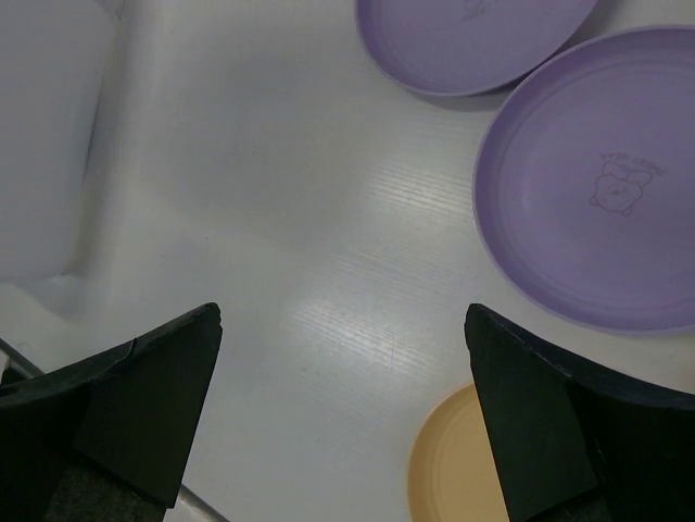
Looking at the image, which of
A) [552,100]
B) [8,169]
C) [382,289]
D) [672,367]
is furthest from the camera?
[8,169]

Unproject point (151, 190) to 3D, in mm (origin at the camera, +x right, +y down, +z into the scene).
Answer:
(-250, -83, 519)

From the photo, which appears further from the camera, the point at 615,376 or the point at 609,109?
the point at 609,109

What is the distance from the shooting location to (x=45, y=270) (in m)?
0.564

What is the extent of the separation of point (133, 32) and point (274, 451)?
21.04 inches

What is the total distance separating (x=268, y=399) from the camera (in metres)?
0.432

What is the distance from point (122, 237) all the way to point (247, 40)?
29.0 centimetres

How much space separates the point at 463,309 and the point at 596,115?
17.1cm

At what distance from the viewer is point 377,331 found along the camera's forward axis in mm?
376

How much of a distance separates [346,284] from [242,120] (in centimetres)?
21.3

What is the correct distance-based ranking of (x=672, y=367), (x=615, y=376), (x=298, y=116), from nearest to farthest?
(x=615, y=376) < (x=672, y=367) < (x=298, y=116)

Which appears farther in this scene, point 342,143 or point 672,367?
point 342,143

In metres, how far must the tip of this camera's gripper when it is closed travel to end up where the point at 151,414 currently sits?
0.068

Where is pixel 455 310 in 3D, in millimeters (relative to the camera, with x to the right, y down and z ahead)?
(80, 42, 345)

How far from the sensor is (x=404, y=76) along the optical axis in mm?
359

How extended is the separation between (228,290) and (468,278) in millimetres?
256

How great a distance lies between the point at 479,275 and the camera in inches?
13.26

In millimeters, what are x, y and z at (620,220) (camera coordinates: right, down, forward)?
(183, -27, 294)

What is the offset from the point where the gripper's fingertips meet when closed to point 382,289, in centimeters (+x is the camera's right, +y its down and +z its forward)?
(2.8, 0.9, 22.5)

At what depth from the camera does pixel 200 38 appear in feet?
1.586

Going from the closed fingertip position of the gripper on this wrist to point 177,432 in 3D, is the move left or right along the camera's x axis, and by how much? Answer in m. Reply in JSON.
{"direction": "left", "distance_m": 0.043}

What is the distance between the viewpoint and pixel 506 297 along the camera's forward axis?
1.075 ft

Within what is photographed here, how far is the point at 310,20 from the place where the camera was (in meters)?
0.415

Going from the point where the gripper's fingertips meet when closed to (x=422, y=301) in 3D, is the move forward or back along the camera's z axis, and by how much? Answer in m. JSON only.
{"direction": "forward", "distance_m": 0.208}

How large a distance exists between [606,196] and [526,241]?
0.202 feet

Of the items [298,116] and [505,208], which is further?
[298,116]

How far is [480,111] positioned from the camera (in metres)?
0.339
